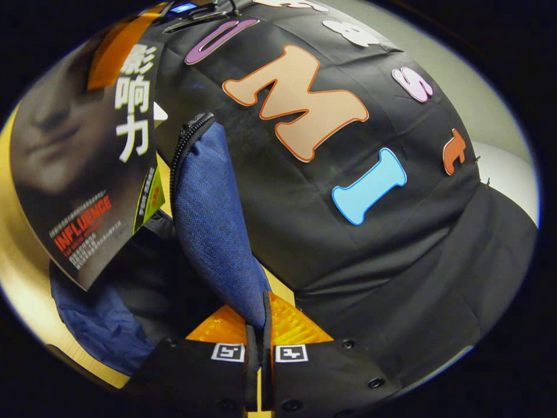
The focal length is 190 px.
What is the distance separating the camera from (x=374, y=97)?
0.441 meters

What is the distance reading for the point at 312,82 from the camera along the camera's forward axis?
16.49 inches

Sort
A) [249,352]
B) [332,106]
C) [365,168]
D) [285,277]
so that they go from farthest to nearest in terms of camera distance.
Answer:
[285,277], [365,168], [332,106], [249,352]

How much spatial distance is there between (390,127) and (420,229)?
524 millimetres

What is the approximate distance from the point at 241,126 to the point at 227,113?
0.066 metres

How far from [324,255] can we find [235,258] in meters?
0.611

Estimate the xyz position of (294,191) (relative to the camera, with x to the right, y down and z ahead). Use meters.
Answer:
(0.049, -0.060, 0.557)

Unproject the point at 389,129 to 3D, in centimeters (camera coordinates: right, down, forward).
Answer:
(38.4, -30.6, 49.2)

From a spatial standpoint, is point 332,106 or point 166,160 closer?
point 332,106

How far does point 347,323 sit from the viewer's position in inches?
27.83

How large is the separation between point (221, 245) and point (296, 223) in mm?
519

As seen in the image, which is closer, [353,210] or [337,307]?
[353,210]

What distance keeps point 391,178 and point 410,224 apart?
26.9 centimetres

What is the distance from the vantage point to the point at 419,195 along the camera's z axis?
60.4 centimetres

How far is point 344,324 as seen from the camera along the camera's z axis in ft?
2.315

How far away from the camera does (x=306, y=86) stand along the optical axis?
1.399 feet

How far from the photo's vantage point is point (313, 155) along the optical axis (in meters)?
0.519

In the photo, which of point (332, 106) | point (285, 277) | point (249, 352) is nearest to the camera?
point (249, 352)

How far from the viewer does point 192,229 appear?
76 mm

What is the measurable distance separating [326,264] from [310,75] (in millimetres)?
733

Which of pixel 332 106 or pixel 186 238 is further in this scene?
pixel 332 106

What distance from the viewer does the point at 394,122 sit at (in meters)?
0.483

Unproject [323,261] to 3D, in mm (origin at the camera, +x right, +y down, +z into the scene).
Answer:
(170, 220, 653)
